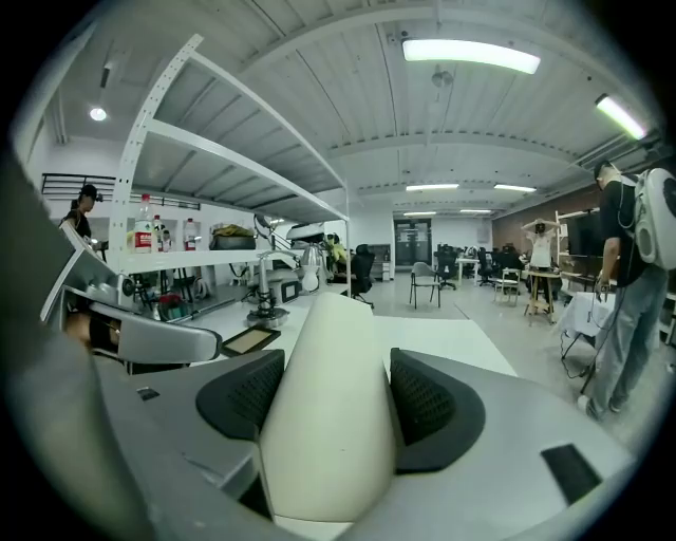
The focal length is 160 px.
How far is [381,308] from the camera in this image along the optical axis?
2.733m

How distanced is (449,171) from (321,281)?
387.2cm

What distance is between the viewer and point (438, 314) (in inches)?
87.63

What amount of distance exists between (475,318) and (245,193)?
3115 millimetres

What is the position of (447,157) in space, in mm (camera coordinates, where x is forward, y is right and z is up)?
(2414, 2176, 2249)

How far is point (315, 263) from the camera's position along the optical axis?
0.462m

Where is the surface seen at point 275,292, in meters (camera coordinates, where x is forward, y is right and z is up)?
(1.072, -0.439, -0.148)

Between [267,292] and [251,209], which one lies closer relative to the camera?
[267,292]

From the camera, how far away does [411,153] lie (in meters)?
2.474

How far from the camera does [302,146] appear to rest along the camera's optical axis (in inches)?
40.71

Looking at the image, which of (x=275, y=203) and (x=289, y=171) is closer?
(x=275, y=203)

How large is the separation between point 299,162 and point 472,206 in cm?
558.6

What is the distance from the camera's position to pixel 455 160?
2408mm

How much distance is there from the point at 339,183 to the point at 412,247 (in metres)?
3.724

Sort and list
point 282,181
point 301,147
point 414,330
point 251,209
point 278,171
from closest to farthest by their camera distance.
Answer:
point 414,330 → point 282,181 → point 301,147 → point 251,209 → point 278,171

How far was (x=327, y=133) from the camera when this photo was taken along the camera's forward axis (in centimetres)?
204.8

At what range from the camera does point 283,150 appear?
106.4cm
